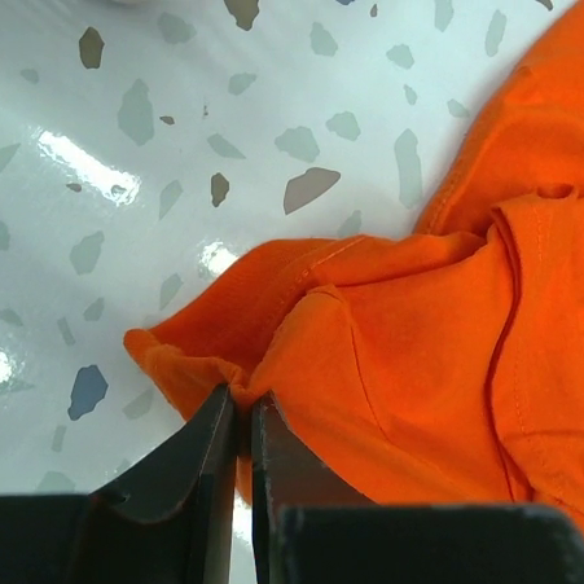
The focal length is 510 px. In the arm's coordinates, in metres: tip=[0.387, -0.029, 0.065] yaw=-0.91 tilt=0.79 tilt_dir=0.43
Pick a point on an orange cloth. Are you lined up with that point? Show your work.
Orange cloth: pixel (487, 356)
Where the gripper would land if lowered vertically: (235, 386)
Error right in the picture: about 0.106 m
Error up in the picture: about 0.003 m
Picture right, in the arm's axes = (cos(yaw), sin(yaw)) = (cos(-0.91), sin(-0.91)) = (0.614, -0.790)
Picture up, in the arm's axes = (-sin(yaw), cos(yaw)) = (0.790, 0.614)
Move = error right * picture right + error up * picture up = 0.106 * (0.614, -0.790) + 0.003 * (0.790, 0.614) = (0.067, -0.082) m
New position = tip + move = (0.387, -0.029) + (0.067, -0.082) = (0.454, -0.111) m
Length of the move = sqrt(0.067^2 + (-0.082)^2) = 0.106 m
Lined up (within 0.02 m)? 0.106 >= 0.02, so no
